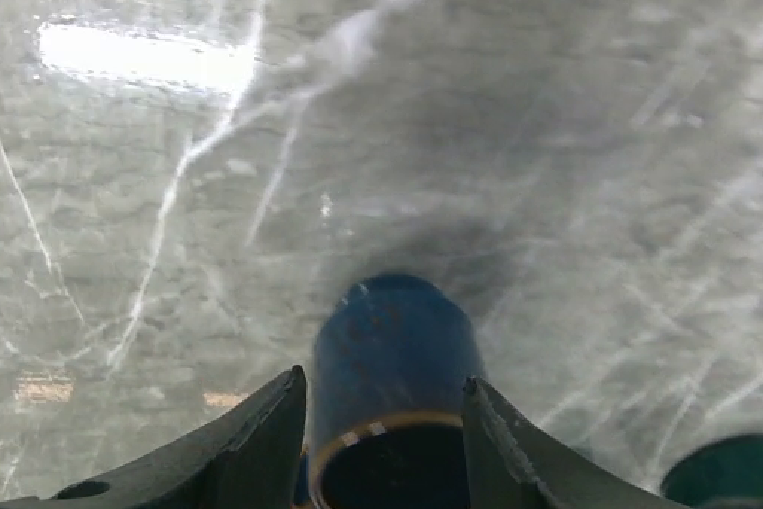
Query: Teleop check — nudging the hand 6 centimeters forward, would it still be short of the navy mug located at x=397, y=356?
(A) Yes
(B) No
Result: B
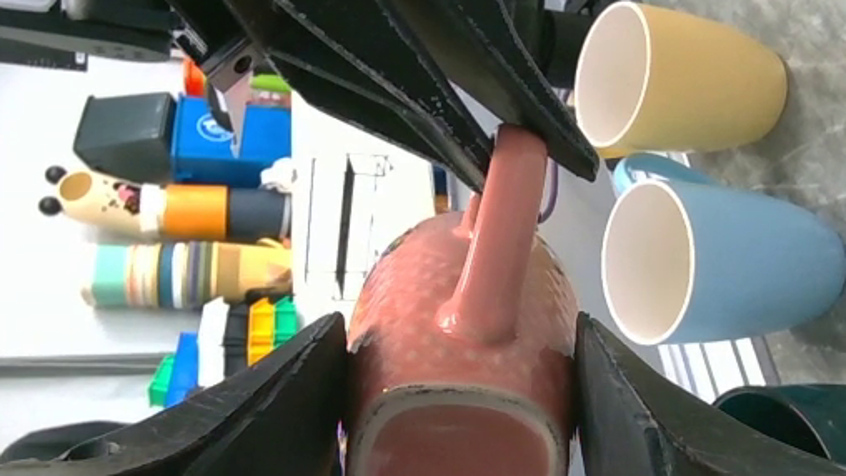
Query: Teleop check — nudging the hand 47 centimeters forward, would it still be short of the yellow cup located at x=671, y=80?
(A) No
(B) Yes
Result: A
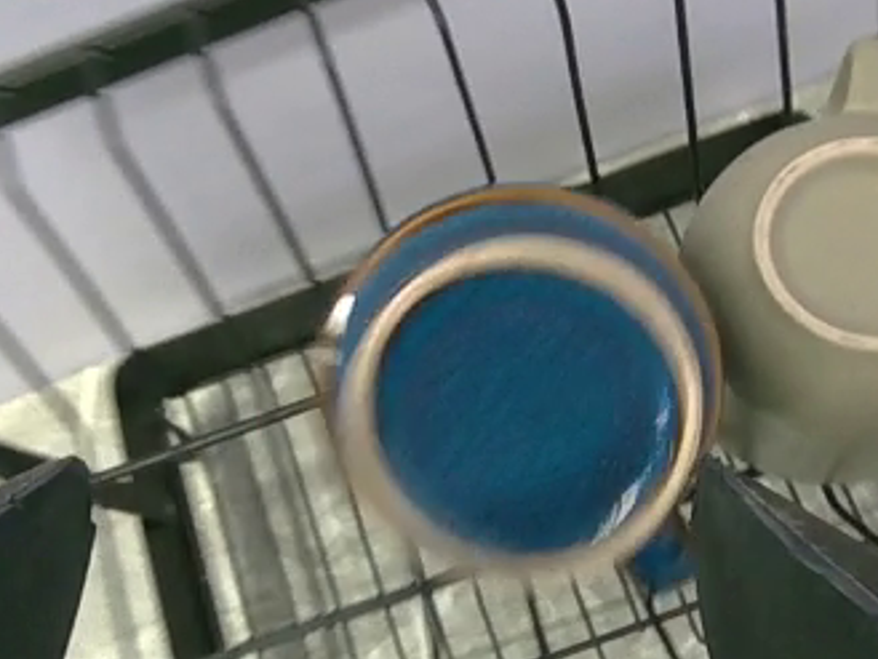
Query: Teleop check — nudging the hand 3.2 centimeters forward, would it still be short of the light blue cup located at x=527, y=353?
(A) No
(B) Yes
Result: A
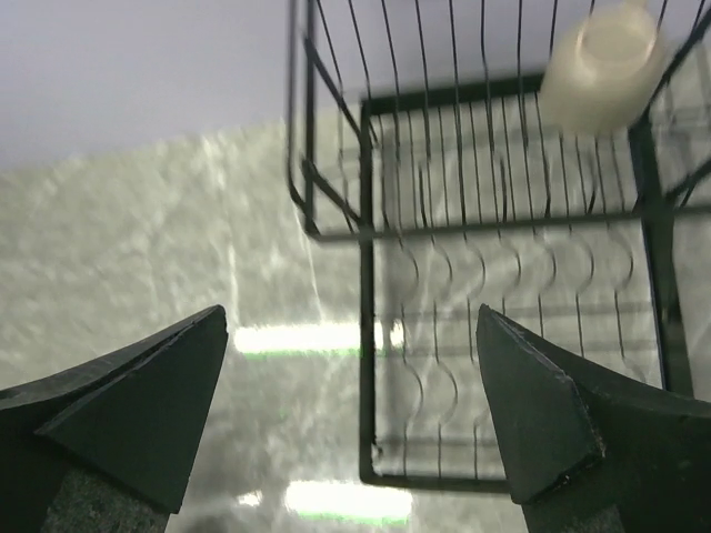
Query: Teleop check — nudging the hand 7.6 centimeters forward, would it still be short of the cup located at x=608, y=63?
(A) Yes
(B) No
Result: A
